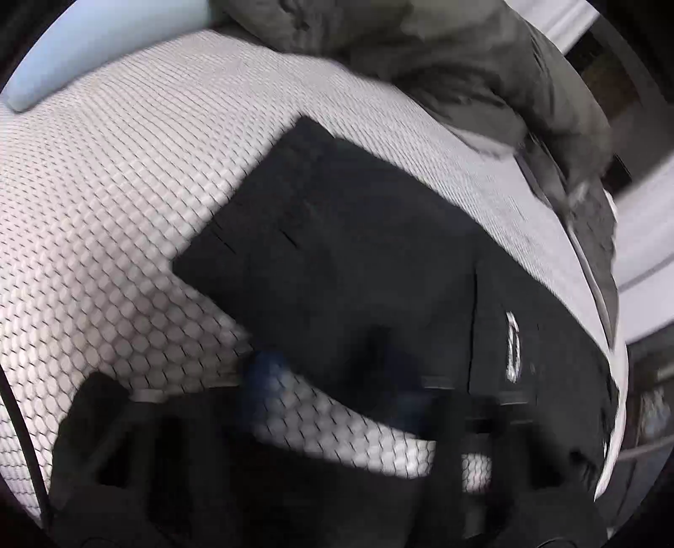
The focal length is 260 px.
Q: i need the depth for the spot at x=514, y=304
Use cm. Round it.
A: Approximately 26 centimetres.
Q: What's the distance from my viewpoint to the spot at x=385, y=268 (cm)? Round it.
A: Approximately 20 centimetres.
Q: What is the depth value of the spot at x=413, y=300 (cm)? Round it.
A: Approximately 20 centimetres.
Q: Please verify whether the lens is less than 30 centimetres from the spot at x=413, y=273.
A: Yes.
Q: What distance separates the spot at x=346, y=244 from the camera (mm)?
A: Approximately 193 millimetres.
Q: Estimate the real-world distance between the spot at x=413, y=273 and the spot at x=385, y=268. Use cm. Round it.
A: Approximately 3 centimetres.
